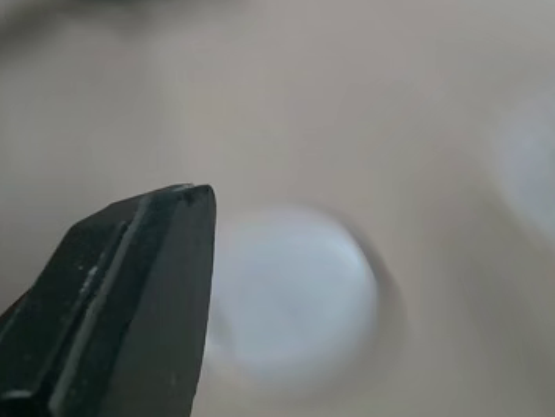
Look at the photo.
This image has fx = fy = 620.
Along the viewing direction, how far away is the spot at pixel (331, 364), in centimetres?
22.3 cm or so.
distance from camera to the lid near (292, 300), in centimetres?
Close to 24.6 cm.
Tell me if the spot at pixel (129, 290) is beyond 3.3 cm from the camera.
Yes
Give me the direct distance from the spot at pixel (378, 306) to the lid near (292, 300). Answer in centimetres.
roughly 3.4 cm
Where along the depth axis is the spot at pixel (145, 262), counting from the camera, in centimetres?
Its depth is about 7.2 cm.
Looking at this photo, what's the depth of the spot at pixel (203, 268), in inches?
I'd estimate 3.7 in.
